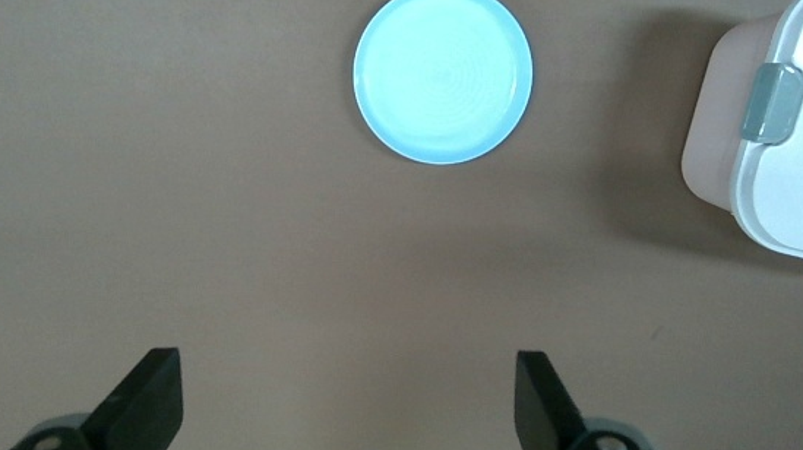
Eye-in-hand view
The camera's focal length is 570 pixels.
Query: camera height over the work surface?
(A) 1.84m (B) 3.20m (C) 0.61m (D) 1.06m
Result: C
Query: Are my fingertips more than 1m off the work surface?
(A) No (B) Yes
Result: A
